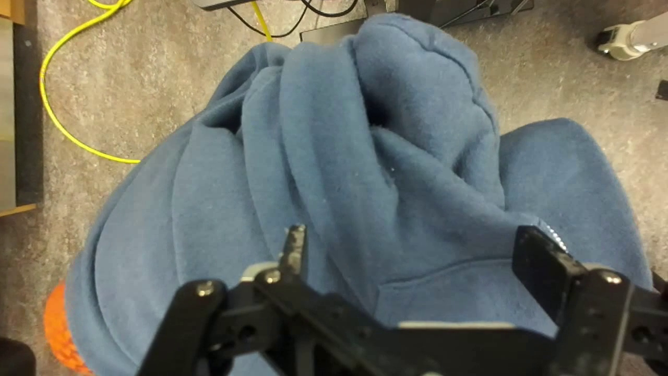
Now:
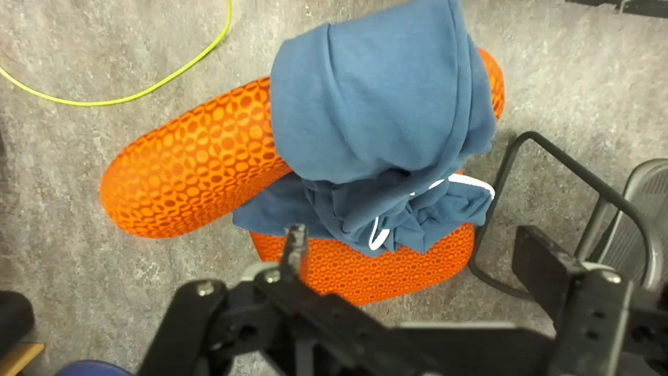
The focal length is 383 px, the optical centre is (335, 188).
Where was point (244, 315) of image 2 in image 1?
on the gripper
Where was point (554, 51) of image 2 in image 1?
[639, 153]
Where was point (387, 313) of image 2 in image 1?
out of view
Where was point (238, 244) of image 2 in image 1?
hidden
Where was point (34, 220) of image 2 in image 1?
[56, 271]
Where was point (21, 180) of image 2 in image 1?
[52, 228]
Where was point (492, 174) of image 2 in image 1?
hidden
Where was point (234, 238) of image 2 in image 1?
hidden
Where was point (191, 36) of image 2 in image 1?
hidden
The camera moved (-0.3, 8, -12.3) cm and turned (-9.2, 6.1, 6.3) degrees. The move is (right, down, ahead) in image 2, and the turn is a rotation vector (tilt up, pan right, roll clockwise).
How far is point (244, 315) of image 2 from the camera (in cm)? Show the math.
Same point in image 1: it moves with the camera, so can't triangulate
Depth by eye ≈ 11.2 cm
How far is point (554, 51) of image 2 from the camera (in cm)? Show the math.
Same point in image 1: (639, 153)
Lens distortion: small
With the camera's turn undone = (639, 153) rotated by (9.2, -6.1, -6.3) degrees = (578, 64)
Disparity in x = 578 − 554 = 24 px
Pixels from centre = 578 − 335 = 243 px
Depth = (focal length × move right − pixels from centre × move ahead) ÷ disparity = (383 × (-0.3) − 243 × (-12.3)) ÷ 24 = (-114.9 − (-2988.9)) ÷ 24 = 2874 ÷ 24 = 119.8 cm
